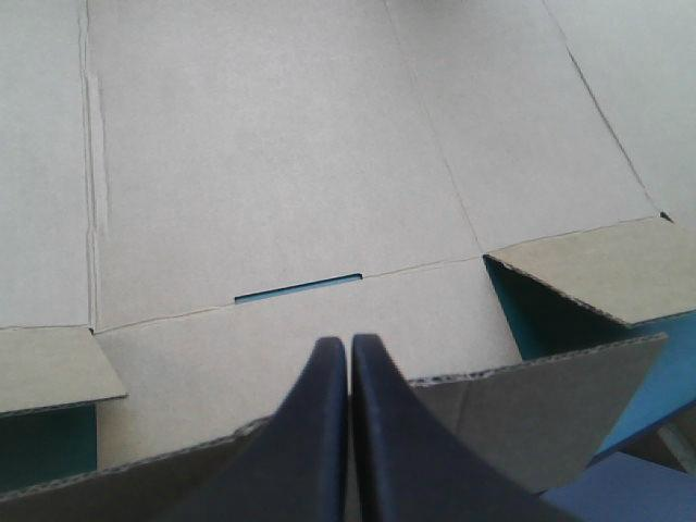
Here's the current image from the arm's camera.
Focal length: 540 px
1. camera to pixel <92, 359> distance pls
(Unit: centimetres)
Around 20.9 centimetres.
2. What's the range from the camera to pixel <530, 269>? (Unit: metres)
That's 0.242 metres.
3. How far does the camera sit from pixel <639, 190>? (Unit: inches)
About 11.0 inches.
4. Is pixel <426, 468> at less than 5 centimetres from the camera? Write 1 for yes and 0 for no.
0
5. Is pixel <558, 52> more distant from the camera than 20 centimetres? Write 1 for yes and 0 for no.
1
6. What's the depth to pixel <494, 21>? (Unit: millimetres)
Pixel <494, 21> sits about 330 millimetres away.
